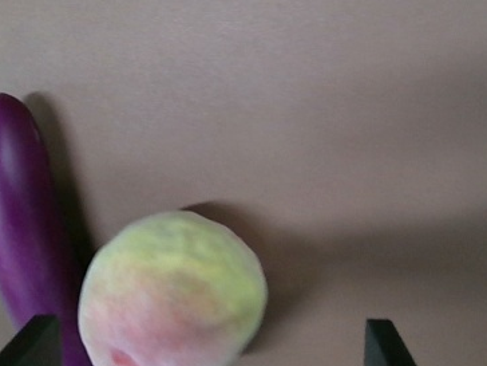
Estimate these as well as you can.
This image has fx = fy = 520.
If the arm carries something sideways from the peach located at 174,292 to the eggplant located at 23,236, which direction does it move across the picture, right or left?

left

After the peach located at 174,292 and the eggplant located at 23,236 trade places, the peach located at 174,292 ends up on which side of where it started in the image, right or left?

left

When handing tools across in bottom-to-top image order, which of the peach located at 174,292 or the eggplant located at 23,236 passes over last?

the eggplant

